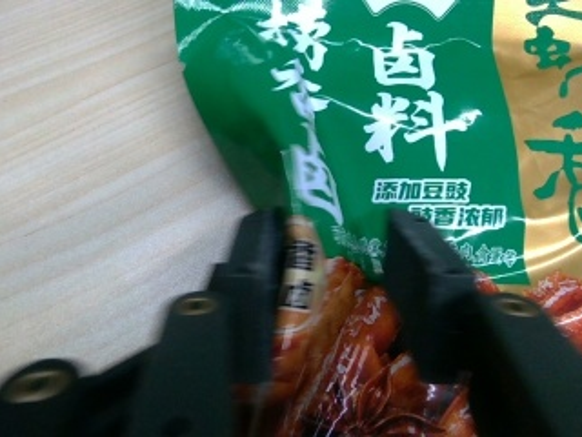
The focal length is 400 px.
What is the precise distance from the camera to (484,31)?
127 mm

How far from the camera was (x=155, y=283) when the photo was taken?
115 millimetres

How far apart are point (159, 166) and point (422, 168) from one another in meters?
0.081

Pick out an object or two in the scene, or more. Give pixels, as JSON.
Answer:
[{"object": "buckled packet", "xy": [457, 110]}]

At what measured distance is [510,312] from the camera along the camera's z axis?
63 mm

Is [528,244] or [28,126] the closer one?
[528,244]

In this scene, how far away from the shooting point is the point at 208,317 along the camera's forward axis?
0.064 meters

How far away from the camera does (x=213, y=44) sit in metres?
0.121

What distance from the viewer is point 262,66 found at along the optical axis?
11.8 cm

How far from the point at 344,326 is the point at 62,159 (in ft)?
0.347

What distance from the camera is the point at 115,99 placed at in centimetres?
13.6

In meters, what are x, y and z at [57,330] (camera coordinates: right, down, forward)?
(-0.065, 0.031, 0.111)

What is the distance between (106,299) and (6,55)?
101 mm

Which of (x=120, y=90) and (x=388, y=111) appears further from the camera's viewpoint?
(x=120, y=90)

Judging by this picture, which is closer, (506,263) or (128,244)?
(506,263)

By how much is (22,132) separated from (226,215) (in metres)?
0.077

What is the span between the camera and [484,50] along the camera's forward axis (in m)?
0.125

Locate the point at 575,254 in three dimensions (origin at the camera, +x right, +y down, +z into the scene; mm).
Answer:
(80, 10, 109)
